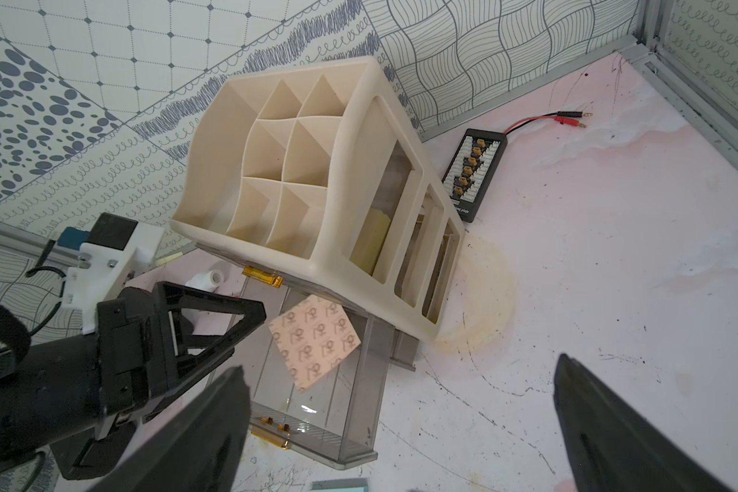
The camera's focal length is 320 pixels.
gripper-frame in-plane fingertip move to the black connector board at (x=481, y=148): right: 5.0 inches and down: 2.8 inches
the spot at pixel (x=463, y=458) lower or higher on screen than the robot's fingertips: lower
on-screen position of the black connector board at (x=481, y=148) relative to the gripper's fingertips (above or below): above
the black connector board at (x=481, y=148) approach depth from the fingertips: 16.7 inches
